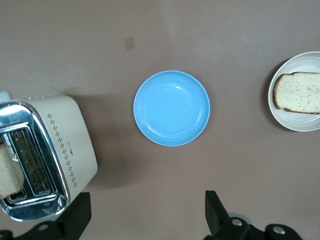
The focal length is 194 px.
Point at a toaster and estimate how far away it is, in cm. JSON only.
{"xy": [55, 145], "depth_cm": 38.6}
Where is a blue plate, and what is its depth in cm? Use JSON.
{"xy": [171, 107], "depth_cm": 51.9}
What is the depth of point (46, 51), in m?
0.51
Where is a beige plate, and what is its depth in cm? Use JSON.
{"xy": [300, 61], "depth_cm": 48.0}
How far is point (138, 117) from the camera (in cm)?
51.9
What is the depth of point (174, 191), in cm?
57.7
